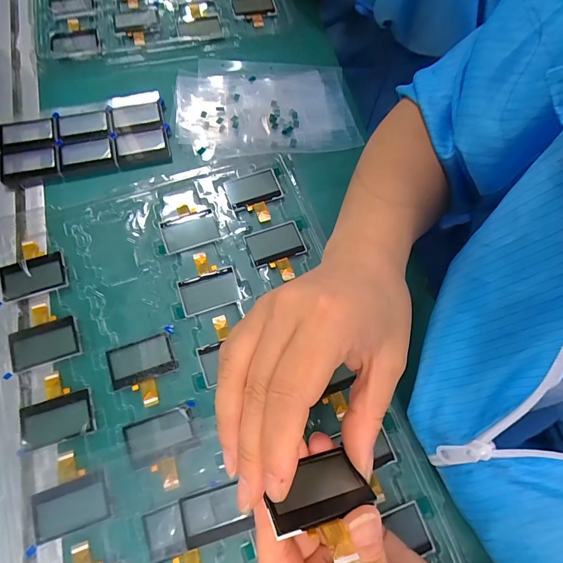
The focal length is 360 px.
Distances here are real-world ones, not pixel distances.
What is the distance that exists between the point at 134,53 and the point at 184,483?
0.39m

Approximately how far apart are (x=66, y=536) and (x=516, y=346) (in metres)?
0.30

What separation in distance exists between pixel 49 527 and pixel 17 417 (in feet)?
0.24

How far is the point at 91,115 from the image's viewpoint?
332 mm

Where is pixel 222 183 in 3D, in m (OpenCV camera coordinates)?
(-0.052, -0.086, 0.315)

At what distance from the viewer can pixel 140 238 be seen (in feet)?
0.96

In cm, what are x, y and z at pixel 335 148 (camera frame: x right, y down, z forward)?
(5.0, -12.5, 33.9)

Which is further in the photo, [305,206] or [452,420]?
[305,206]

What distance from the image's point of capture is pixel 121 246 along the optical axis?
0.963 ft

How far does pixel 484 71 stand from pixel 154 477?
33.5cm

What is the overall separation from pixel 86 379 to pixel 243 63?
0.32 m

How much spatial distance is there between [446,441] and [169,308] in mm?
208

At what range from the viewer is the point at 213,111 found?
0.34 metres

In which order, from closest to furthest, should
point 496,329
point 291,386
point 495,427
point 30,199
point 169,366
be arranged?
point 291,386, point 495,427, point 496,329, point 169,366, point 30,199

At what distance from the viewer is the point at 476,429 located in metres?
0.20

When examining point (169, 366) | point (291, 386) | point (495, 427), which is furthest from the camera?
point (169, 366)

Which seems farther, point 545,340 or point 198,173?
point 198,173

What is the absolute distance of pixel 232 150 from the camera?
32.6cm

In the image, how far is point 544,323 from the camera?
0.20 metres

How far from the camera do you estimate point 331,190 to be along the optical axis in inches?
13.00

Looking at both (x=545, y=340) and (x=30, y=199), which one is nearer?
(x=545, y=340)

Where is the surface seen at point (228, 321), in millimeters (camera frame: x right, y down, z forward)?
(-41, 31, 276)

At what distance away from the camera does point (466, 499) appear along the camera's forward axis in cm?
20.8
